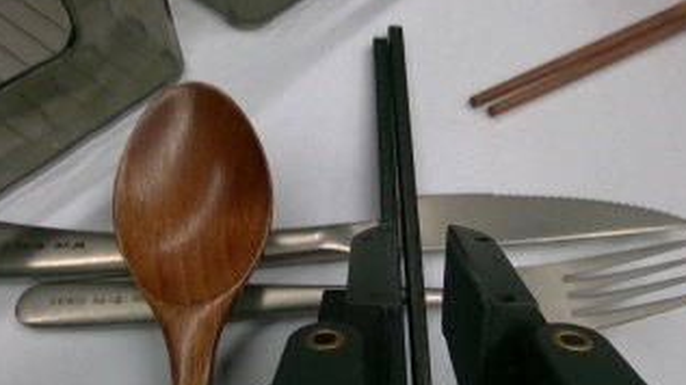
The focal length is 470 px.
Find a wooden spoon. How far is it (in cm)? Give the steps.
Position in the image: (191, 187)
Opposite edges: (114, 216), (255, 263)
Apparent size = sqrt((255 - 114)^2 + (263 - 216)^2) = 149 px
Real size ≈ 4.1 cm
Depth = focal length * real size / apparent size = 470 * 4.1 / 149 = 12.9 cm
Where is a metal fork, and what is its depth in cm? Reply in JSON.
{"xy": [578, 301], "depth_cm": 14.8}
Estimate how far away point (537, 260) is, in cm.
15.4
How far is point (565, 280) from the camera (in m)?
0.151
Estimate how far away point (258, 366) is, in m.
0.126
